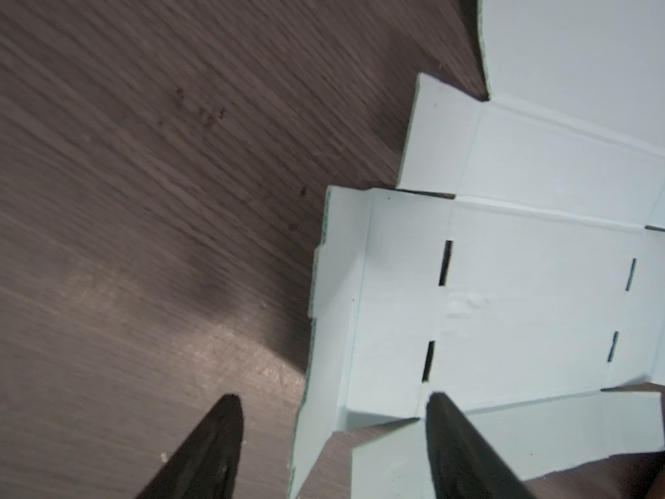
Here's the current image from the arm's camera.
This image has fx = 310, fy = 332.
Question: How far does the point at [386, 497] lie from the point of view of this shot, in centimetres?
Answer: 14.0 centimetres

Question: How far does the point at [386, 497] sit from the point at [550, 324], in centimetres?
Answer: 12.9 centimetres

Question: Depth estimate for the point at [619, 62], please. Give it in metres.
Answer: 0.149 metres

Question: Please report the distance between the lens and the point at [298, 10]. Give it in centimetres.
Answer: 9.9 centimetres

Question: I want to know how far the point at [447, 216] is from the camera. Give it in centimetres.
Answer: 14.2 centimetres

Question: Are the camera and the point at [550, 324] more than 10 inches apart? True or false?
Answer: false

